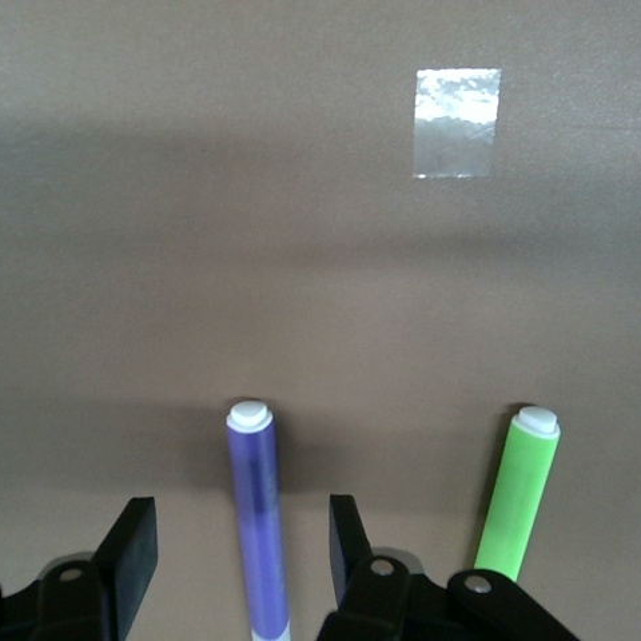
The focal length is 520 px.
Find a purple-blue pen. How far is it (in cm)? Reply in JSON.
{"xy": [259, 521], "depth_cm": 18.7}
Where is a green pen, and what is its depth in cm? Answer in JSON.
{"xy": [517, 494], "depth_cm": 18.3}
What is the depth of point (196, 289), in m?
0.168
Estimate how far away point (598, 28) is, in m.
0.144
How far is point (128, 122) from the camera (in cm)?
15.2
